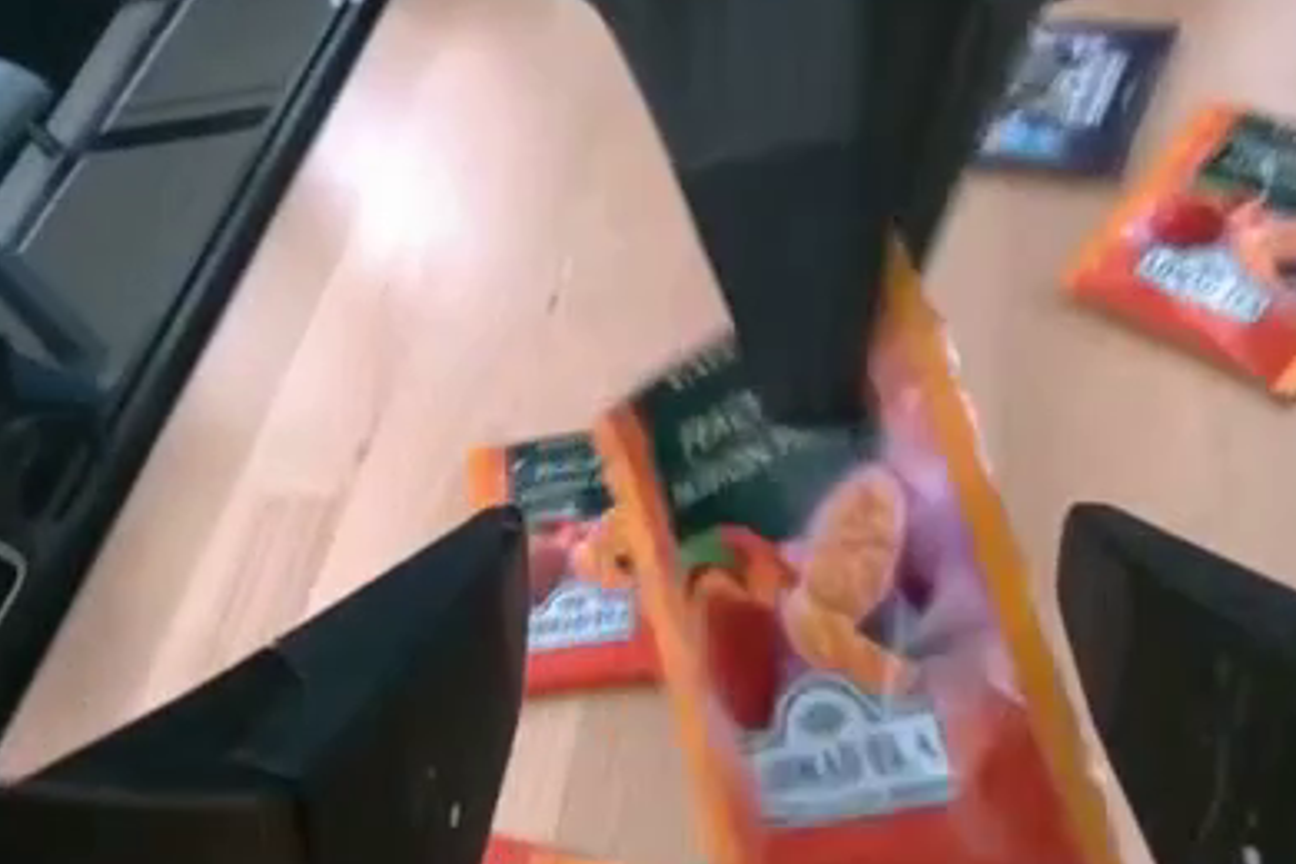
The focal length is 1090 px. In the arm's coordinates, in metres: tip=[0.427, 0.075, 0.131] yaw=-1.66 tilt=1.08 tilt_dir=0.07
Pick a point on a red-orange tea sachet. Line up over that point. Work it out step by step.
Red-orange tea sachet: at (865, 619)
Spot straight below the gripper: (842, 699)
Gap right in the image ≈ 0.004 m
Gap up in the image ≈ 0.007 m
Image right, in the arm's axes = (cos(yaw), sin(yaw)) = (cos(-1.66), sin(-1.66)) = (-0.089, -0.996)
Image up, in the arm's axes = (-sin(yaw), cos(yaw)) = (0.996, -0.089)
Move = gap right × image right + gap up × image up = 0.004 × (-0.089, -0.996) + 0.007 × (0.996, -0.089) = (0.007, -0.005) m
New position = tip + move = (0.427, 0.075) + (0.007, -0.005) = (0.434, 0.070) m
Length of the move = √(0.007² + (-0.005)²) = 0.009 m
Already lined up (within 0.02 m)? 0.009 < 0.02, so yes
